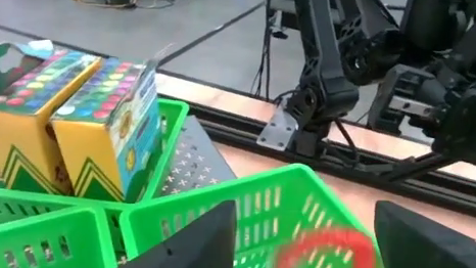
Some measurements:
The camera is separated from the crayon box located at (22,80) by 17 centimetres.
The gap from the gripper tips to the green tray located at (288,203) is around 11 centimetres.
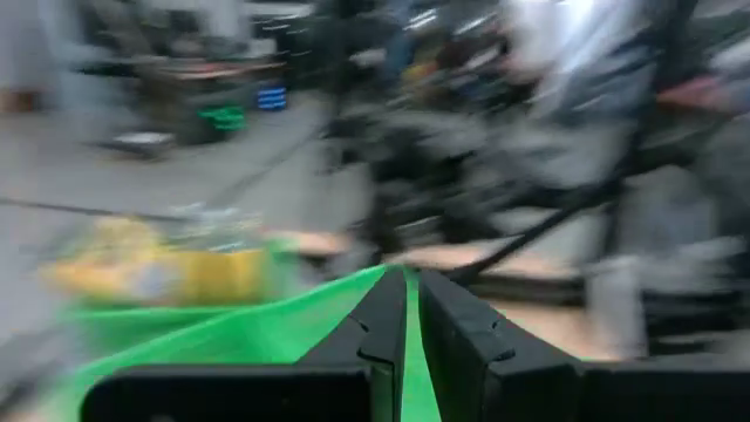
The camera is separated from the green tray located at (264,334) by 26 centimetres.
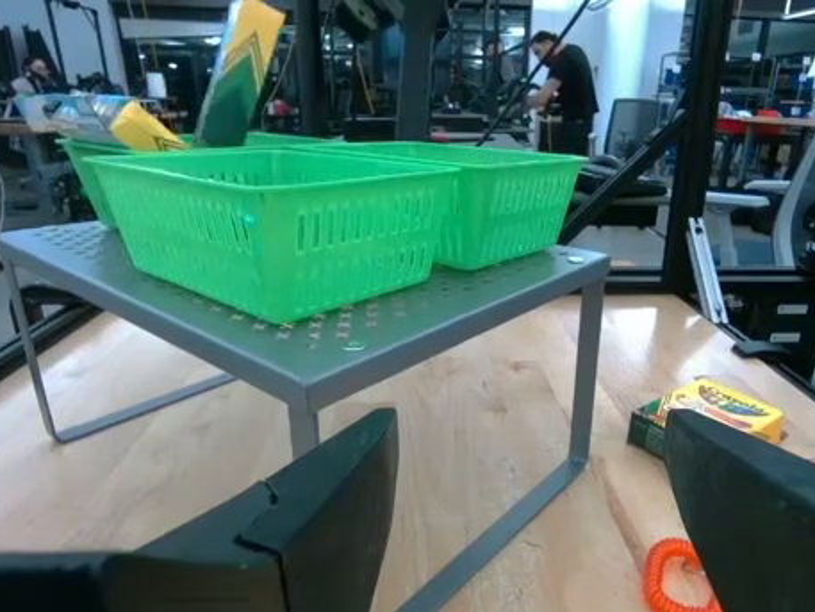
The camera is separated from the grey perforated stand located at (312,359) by 21 centimetres.
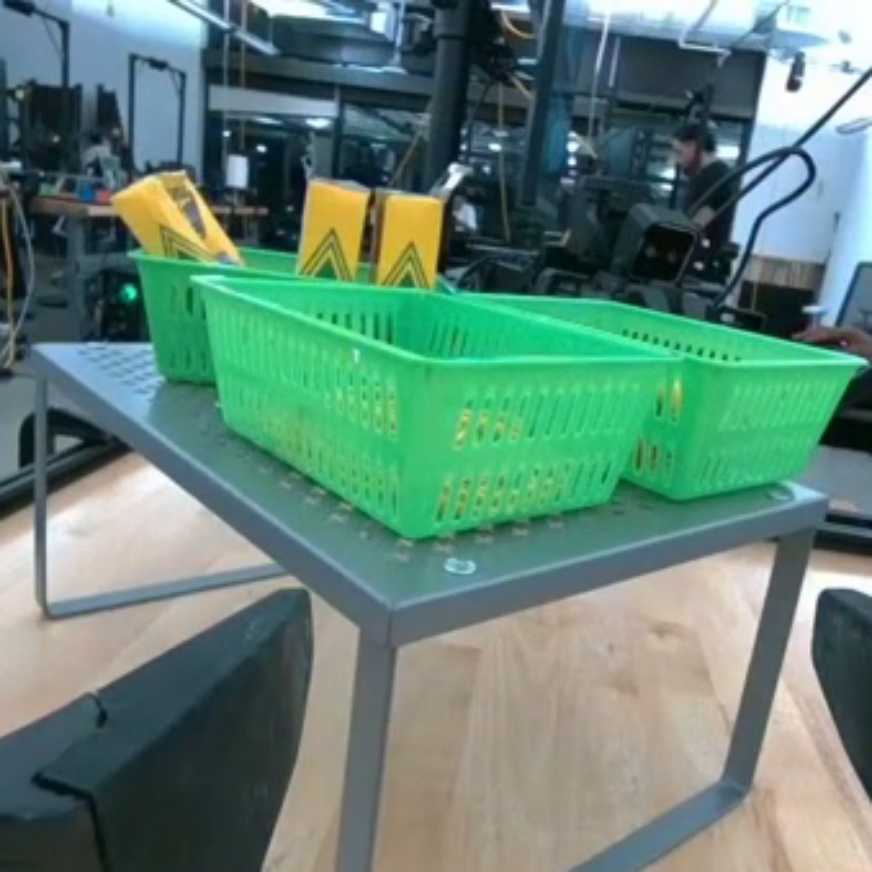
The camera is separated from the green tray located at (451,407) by 22 centimetres.
